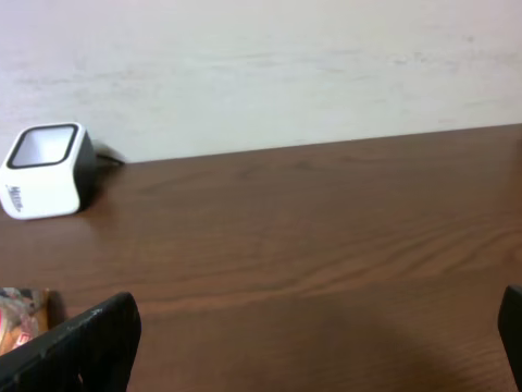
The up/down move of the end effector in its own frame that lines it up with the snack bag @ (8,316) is 11.2 cm down.
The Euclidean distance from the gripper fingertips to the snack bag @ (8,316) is 27.3 cm.
